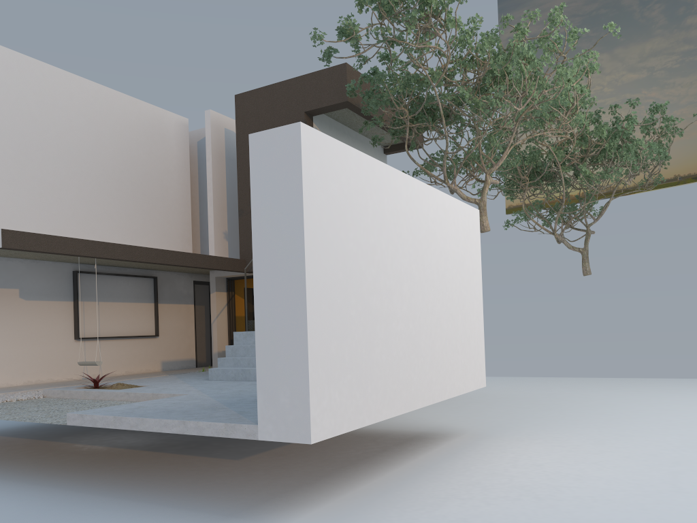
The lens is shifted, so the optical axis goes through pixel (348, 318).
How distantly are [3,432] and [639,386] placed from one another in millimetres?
12384

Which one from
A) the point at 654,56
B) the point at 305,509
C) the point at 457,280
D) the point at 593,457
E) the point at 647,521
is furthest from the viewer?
the point at 654,56

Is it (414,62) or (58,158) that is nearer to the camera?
(414,62)

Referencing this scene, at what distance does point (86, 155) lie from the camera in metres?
11.6

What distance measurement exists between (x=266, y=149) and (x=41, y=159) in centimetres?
807

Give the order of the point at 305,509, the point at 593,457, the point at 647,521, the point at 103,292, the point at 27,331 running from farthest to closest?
the point at 103,292, the point at 27,331, the point at 593,457, the point at 305,509, the point at 647,521

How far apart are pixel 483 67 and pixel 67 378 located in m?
8.97

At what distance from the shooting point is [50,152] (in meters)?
10.9

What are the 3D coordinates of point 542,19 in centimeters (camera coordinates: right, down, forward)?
(687, -1060, 2132)

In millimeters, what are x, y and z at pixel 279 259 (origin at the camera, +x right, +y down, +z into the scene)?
(-518, -439, 4504)

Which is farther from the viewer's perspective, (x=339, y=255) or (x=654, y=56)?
(x=654, y=56)

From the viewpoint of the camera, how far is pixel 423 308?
627 centimetres

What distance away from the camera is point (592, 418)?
903 cm

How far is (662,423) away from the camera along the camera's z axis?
835 centimetres

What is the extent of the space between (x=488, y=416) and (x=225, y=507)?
557cm

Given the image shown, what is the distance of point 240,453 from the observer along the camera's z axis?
7.34 meters

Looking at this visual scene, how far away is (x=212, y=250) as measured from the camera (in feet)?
44.1

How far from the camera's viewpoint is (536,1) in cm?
2147

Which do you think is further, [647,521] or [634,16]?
[634,16]

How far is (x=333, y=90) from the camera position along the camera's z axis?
11483 mm

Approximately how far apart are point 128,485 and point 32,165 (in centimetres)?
726

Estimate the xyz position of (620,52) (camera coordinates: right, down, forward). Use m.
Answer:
(8.84, -8.63, 19.55)

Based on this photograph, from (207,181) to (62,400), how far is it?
6849mm
